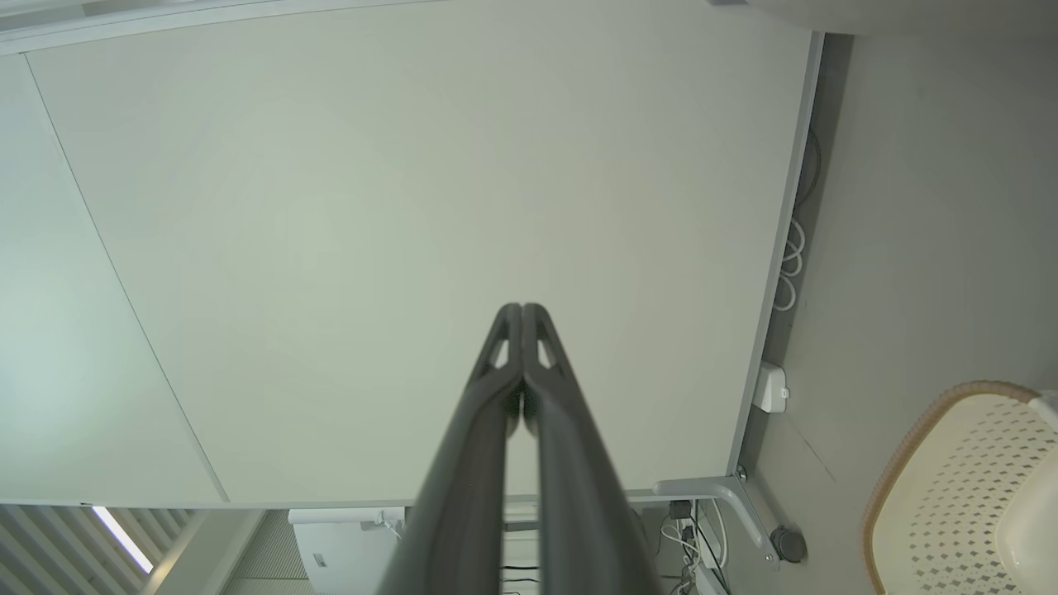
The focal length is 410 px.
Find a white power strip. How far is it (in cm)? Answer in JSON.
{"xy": [773, 388], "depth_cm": 80.2}
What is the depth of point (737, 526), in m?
1.02
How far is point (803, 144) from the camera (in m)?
0.61
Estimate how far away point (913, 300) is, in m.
0.51
